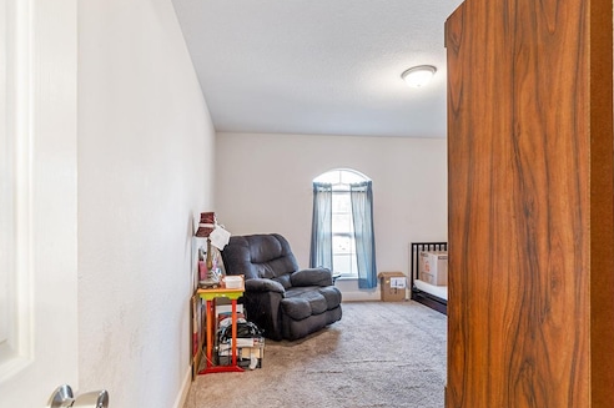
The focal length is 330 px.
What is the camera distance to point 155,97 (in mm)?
1531

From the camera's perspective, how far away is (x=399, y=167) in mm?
5287

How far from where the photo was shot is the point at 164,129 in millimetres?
1681

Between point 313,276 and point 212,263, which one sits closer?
point 212,263

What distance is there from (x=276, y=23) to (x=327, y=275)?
2845 millimetres

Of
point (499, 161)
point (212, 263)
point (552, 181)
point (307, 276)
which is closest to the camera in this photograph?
point (552, 181)

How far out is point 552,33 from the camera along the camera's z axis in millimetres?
873

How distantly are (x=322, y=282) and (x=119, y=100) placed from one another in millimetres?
3278

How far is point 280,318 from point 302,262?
1690mm

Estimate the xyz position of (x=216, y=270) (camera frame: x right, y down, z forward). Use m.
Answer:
(-0.80, 0.59, 2.83)

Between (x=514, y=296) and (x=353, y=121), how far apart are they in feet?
11.9

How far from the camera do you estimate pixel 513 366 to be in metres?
0.96

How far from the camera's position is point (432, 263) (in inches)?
188

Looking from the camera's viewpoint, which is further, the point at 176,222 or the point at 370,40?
the point at 370,40

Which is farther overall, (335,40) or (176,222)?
(335,40)

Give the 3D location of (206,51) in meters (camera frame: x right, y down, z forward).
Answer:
(-0.74, -1.11, 2.42)

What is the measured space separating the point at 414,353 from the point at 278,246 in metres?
1.94

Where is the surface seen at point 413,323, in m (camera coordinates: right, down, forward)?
(1.23, 1.40, 3.89)

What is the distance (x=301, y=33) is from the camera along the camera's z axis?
2.23 m

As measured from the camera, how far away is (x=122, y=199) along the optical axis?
44.3 inches

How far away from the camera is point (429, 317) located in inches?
163

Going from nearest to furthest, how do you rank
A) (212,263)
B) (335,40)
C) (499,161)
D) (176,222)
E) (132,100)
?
1. (499,161)
2. (132,100)
3. (176,222)
4. (335,40)
5. (212,263)

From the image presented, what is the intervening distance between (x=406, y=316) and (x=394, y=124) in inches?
97.7
